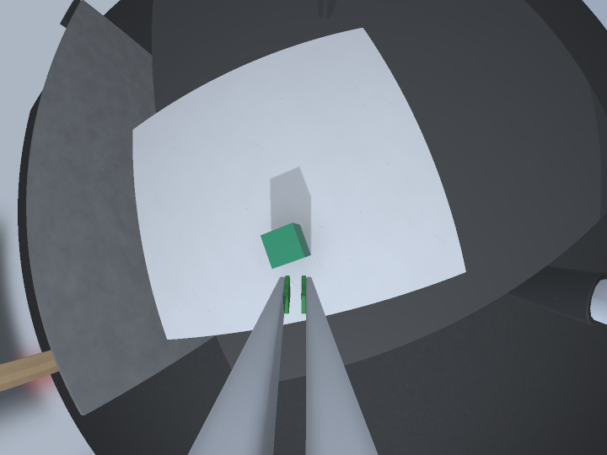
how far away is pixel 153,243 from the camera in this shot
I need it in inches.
About 13 inches.
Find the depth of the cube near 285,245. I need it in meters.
About 0.26 meters.
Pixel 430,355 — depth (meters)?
About 0.98 meters.
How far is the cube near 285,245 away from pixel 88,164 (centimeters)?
About 68 centimeters.
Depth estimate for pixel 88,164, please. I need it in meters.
About 0.51 meters.
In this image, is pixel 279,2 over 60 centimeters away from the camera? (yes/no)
No.
